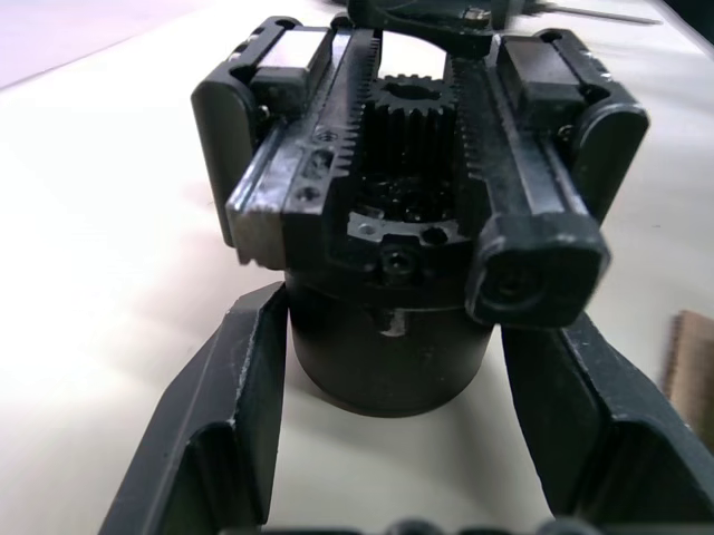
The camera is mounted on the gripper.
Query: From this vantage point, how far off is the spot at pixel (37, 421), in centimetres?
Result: 9.1
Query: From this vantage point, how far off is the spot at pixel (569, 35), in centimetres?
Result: 7.1
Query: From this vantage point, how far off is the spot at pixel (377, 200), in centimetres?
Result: 7.3
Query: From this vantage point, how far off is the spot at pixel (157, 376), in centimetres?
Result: 10.1
